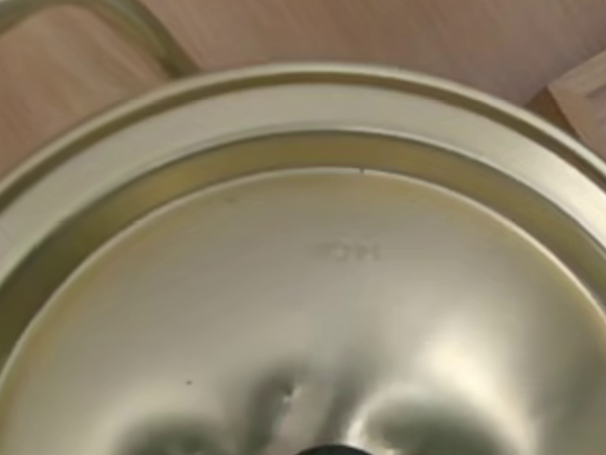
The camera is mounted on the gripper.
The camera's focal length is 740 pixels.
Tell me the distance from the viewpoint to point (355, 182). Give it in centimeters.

14.6 cm, roughly.

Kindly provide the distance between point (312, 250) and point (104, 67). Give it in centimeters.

Estimated: 10.9 cm.

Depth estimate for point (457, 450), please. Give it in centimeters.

Approximately 13.2 cm.

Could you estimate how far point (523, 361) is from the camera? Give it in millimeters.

137 mm.

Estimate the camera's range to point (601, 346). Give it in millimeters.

Maybe 139 mm.

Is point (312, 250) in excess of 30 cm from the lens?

no

